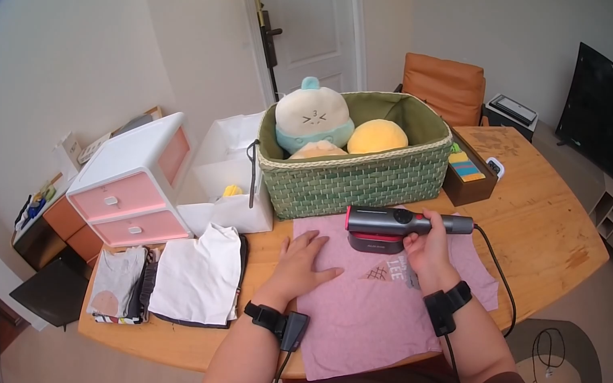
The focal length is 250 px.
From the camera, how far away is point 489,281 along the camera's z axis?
36.2cm

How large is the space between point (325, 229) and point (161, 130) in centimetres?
45.4

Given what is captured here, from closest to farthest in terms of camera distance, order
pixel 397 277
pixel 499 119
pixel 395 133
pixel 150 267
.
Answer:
1. pixel 397 277
2. pixel 150 267
3. pixel 395 133
4. pixel 499 119

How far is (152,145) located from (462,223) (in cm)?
69.6

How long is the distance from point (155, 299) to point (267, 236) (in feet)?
0.94

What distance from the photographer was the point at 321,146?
1.802 ft

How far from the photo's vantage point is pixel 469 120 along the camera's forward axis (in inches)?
53.26

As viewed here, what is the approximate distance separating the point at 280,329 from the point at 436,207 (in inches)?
16.43

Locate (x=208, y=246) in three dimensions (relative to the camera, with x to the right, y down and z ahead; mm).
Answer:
(-216, 119, 506)

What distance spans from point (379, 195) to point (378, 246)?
112mm

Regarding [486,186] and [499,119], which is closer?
[486,186]

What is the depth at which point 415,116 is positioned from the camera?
583 mm

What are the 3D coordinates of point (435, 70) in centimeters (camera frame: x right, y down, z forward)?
(73.3, -70.7, 115.8)

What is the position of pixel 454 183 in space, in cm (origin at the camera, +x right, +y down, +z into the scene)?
(33.2, -2.0, 48.5)

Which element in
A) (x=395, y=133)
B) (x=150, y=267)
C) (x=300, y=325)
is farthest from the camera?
(x=395, y=133)

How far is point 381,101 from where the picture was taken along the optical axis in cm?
64.1

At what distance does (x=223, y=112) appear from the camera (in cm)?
151.3

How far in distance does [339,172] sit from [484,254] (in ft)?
1.16

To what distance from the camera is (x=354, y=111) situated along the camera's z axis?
0.66m

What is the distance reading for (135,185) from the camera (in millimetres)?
439

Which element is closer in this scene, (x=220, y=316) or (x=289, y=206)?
(x=220, y=316)

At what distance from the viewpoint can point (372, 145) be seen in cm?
57.2

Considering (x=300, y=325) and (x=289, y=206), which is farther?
(x=289, y=206)
